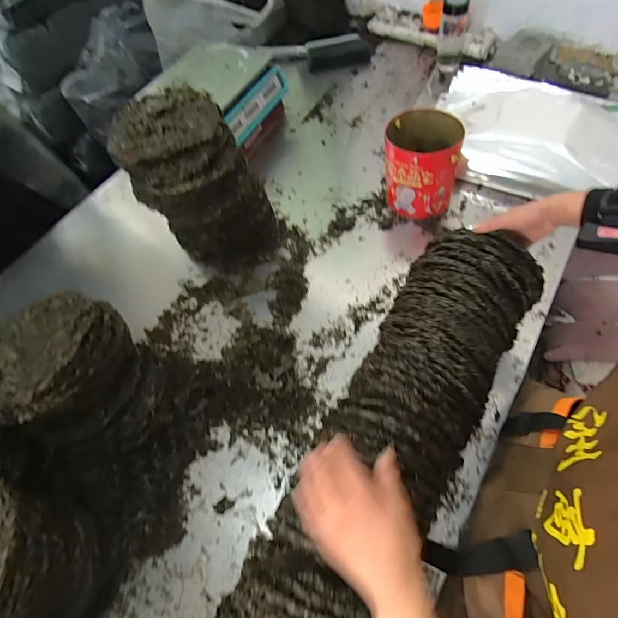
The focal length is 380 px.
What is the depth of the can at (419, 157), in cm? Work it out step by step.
Edge pixels: (423, 107), (423, 220)
Actual span ≈ 26.4 cm
Span in pixels = 220 − 107 = 113 px
Depth = focal length × actual span ÷ span in pixels = 380 × 26.4 ÷ 113 = 88.8 cm
